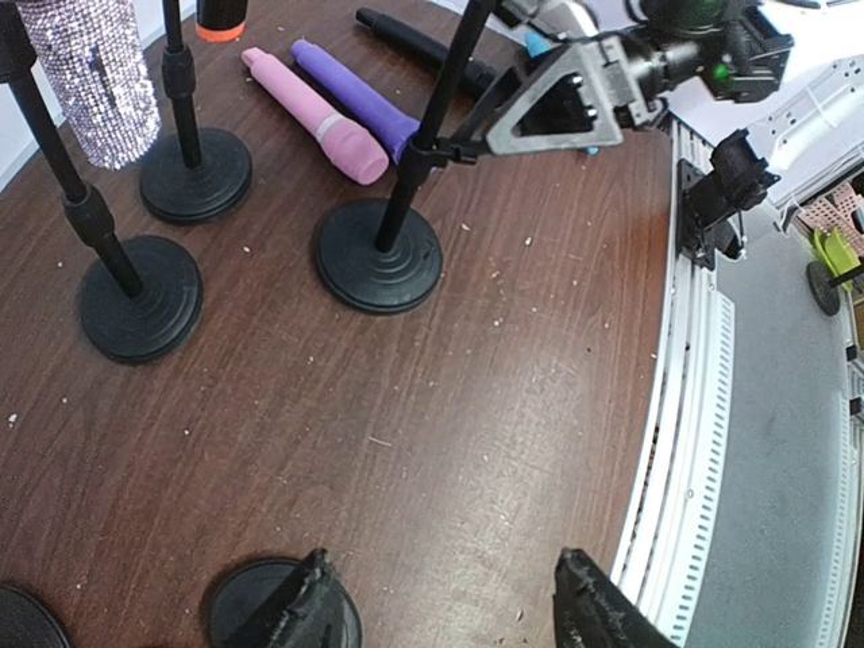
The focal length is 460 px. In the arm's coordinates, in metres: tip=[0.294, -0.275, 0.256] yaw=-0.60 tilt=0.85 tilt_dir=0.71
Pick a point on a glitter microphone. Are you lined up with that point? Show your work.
Glitter microphone: at (85, 74)
Spot straight below the gripper: (354, 529)
Gap right in the image ≈ -0.130 m
Gap up in the image ≈ 0.133 m
Image right, in the arm's axes = (cos(yaw), sin(yaw)) = (cos(-0.60), sin(-0.60)) = (0.825, -0.565)
Image up, in the arm's axes = (-sin(yaw), cos(yaw)) = (0.565, 0.825)
Move = gap right · image right + gap up · image up = -0.130 · (0.825, -0.565) + 0.133 · (0.565, 0.825) = (-0.032, 0.183) m
Goal = tip + move = (0.294, -0.275) + (-0.032, 0.183) = (0.262, -0.092) m
Distance to move = √((-0.032)² + 0.183²) = 0.186 m
Lined up (within 0.02 m)? 0.186 ≥ 0.02, so no
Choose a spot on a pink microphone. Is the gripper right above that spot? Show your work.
Pink microphone: at (353, 149)
Spot straight below the gripper: (354, 529)
Gap right in the image ≈ -0.033 m
Gap up in the image ≈ 0.313 m
Image right, in the arm's axes = (cos(yaw), sin(yaw)) = (cos(-0.60), sin(-0.60)) = (0.825, -0.565)
Image up, in the arm's axes = (-sin(yaw), cos(yaw)) = (0.565, 0.825)
Move = gap right · image right + gap up · image up = -0.033 · (0.825, -0.565) + 0.313 · (0.565, 0.825) = (0.150, 0.277) m
Goal = tip + move = (0.294, -0.275) + (0.150, 0.277) = (0.444, 0.002) m
Distance to move = √(0.150² + 0.277²) = 0.315 m
Lined up (within 0.02 m)? 0.315 ≥ 0.02, so no
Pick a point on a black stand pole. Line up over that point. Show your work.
Black stand pole: at (196, 172)
Spot straight below the gripper: (354, 529)
Gap right in the image ≈ -0.172 m
Gap up in the image ≈ 0.278 m
Image right, in the arm's axes = (cos(yaw), sin(yaw)) = (cos(-0.60), sin(-0.60)) = (0.825, -0.565)
Image up, in the arm's axes = (-sin(yaw), cos(yaw)) = (0.565, 0.825)
Move = gap right · image right + gap up · image up = -0.172 · (0.825, -0.565) + 0.278 · (0.565, 0.825) = (0.015, 0.327) m
Goal = tip + move = (0.294, -0.275) + (0.015, 0.327) = (0.309, 0.052) m
Distance to move = √(0.015² + 0.327²) = 0.327 m
Lined up already (within 0.02 m)? 0.327 ≥ 0.02, so no
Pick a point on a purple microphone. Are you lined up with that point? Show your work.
Purple microphone: at (382, 118)
Spot straight below the gripper: (354, 529)
Gap right in the image ≈ -0.009 m (measured parallel to the ground, though from here the point appears right of the landing spot)
Gap up in the image ≈ 0.368 m
Image right, in the arm's axes = (cos(yaw), sin(yaw)) = (cos(-0.60), sin(-0.60)) = (0.825, -0.565)
Image up, in the arm's axes = (-sin(yaw), cos(yaw)) = (0.565, 0.825)
Move = gap right · image right + gap up · image up = -0.009 · (0.825, -0.565) + 0.368 · (0.565, 0.825) = (0.200, 0.309) m
Goal = tip + move = (0.294, -0.275) + (0.200, 0.309) = (0.494, 0.034) m
Distance to move = √(0.200² + 0.309²) = 0.368 m
Lined up (within 0.02 m)? 0.368 ≥ 0.02, so no
